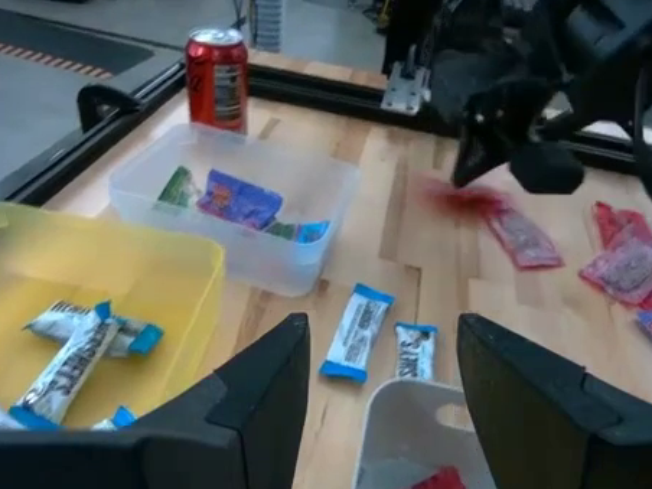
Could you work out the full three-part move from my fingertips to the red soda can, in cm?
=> Move 14.1 centimetres to the left, 8.6 centimetres up and 41.8 centimetres forward.
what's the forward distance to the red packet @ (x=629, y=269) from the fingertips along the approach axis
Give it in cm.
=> Something like 33.3 centimetres.
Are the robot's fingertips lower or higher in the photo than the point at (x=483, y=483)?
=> In the photo, the robot's fingertips appear higher than the point at (x=483, y=483).
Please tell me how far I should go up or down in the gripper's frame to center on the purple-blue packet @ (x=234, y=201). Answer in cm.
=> The TCP, moving up or down in the tool frame to center on the purple-blue packet @ (x=234, y=201), needs to go 4.9 centimetres down.
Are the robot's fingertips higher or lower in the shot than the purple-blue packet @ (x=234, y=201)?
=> In the shot, the robot's fingertips appear lower than the purple-blue packet @ (x=234, y=201).
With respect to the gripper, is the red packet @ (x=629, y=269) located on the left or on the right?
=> Right, I think.
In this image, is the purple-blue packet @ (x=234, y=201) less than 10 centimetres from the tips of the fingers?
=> No
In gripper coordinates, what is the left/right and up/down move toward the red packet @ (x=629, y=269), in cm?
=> The alignment correction needed for the red packet @ (x=629, y=269) in the gripper's own frame is 27.4 centimetres to the right and 11.9 centimetres down.
